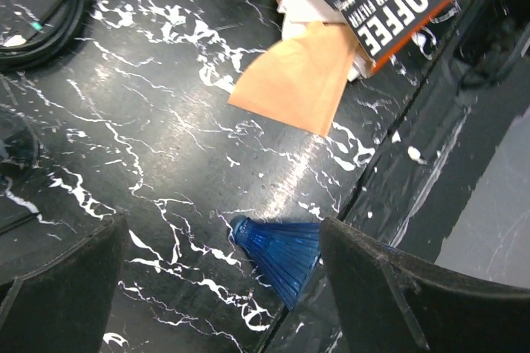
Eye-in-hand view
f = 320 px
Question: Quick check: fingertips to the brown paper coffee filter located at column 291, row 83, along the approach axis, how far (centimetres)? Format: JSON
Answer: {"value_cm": 21.4}

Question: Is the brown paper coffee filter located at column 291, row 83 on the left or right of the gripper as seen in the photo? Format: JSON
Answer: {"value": "right"}

